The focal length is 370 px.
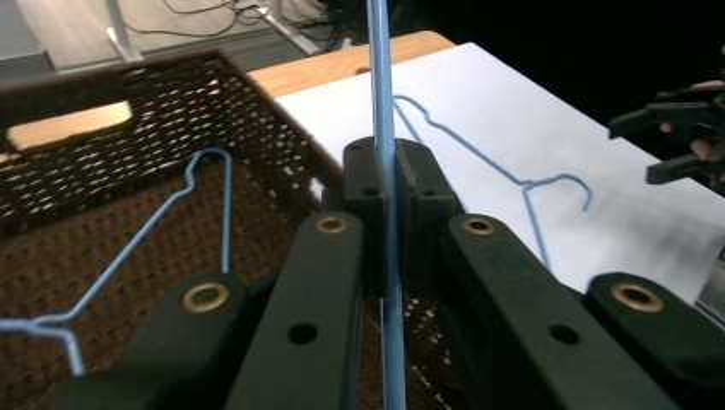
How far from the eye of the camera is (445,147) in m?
0.48

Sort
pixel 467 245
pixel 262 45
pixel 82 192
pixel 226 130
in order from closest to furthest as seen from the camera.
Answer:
1. pixel 467 245
2. pixel 82 192
3. pixel 226 130
4. pixel 262 45

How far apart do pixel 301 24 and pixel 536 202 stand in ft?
6.08

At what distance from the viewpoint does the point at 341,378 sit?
4.7cm

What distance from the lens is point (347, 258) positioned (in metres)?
0.07

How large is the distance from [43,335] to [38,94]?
0.17 metres

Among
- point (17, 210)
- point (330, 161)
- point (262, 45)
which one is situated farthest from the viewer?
point (262, 45)

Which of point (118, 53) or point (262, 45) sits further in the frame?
point (262, 45)

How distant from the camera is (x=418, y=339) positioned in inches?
10.29

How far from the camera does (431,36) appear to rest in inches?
29.12

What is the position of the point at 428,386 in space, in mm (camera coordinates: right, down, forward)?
(51, 138, 279)

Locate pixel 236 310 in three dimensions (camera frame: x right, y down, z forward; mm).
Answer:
(-20, 17, 61)

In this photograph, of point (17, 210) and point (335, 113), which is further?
point (335, 113)

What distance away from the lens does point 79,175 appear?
0.31m

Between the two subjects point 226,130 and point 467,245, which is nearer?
point 467,245

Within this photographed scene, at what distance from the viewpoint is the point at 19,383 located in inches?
9.19

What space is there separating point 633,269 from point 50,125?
652 millimetres

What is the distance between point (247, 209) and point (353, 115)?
20.9 cm

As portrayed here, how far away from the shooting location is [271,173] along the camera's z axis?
34.2 centimetres

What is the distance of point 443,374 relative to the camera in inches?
10.06

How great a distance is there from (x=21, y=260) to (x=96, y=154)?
98 mm

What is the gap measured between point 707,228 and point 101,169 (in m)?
0.69

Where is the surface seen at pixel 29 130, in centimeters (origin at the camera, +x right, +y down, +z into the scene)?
(-34.6, -7.7, 38.4)
